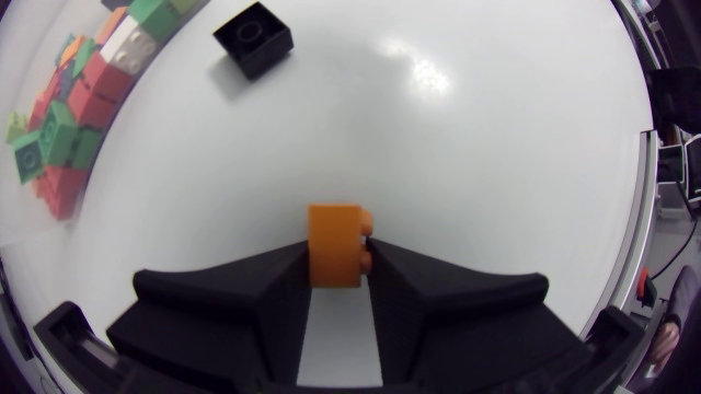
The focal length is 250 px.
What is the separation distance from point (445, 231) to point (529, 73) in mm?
138

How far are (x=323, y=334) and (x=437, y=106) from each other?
14.5cm

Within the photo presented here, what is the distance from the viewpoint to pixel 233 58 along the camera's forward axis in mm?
103

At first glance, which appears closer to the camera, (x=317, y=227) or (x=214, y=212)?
(x=317, y=227)

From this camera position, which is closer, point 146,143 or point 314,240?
point 314,240

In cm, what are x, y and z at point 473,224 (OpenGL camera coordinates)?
(7.7, -2.7, -12.7)

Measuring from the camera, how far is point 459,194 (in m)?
0.13

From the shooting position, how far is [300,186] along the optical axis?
0.12 m

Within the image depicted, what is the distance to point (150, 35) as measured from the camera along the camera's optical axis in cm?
10.5

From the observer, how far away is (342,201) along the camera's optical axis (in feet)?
0.41

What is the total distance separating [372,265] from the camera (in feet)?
0.32

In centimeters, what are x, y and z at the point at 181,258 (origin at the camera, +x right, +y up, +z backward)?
(-9.4, -4.7, -12.0)

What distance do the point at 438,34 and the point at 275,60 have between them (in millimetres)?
104

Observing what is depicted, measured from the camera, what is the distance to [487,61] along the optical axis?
133mm

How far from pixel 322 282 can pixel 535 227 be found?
0.475ft

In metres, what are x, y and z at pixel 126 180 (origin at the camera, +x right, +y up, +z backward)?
(-0.142, -0.001, -0.120)

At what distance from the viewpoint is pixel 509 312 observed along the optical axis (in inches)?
1.63

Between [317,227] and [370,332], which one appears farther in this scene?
[370,332]

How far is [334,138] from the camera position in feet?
0.41

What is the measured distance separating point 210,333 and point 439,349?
4.8cm

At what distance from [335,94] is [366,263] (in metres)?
0.09
